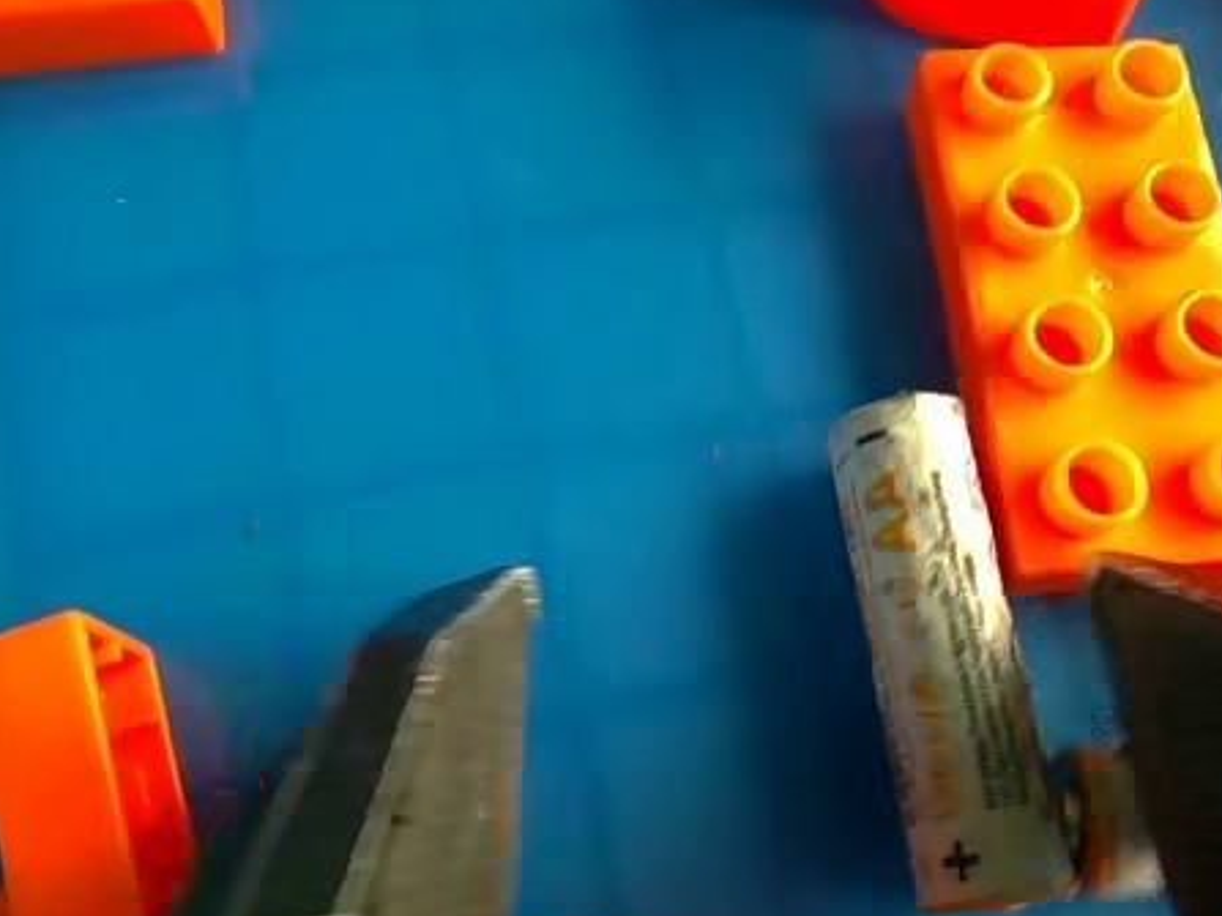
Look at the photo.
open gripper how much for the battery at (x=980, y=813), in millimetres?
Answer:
13 mm
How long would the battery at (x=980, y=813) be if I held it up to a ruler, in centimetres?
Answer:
4.7 cm
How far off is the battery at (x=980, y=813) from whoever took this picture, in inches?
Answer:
3.7 in
